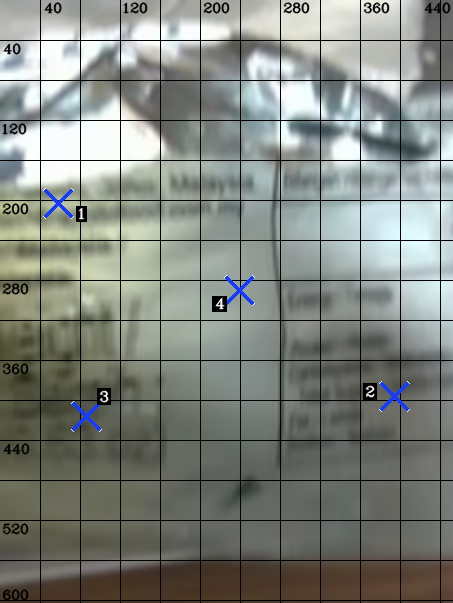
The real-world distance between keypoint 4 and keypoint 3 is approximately 1.7 centimeters.
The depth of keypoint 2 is 7.8 centimeters.
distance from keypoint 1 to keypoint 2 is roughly 3.3 centimeters
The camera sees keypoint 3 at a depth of 7.4 centimeters.
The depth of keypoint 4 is 7.5 centimeters.
